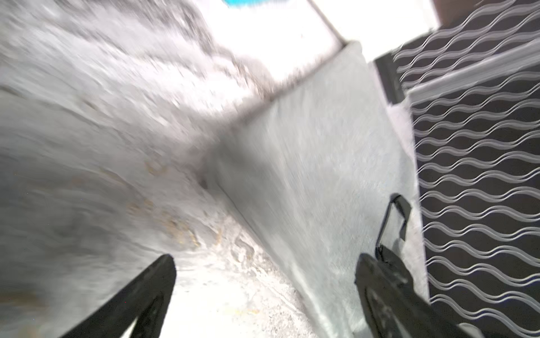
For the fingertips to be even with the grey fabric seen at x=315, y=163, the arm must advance 0.128 m.
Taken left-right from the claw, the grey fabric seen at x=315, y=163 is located 0.055 m to the right.
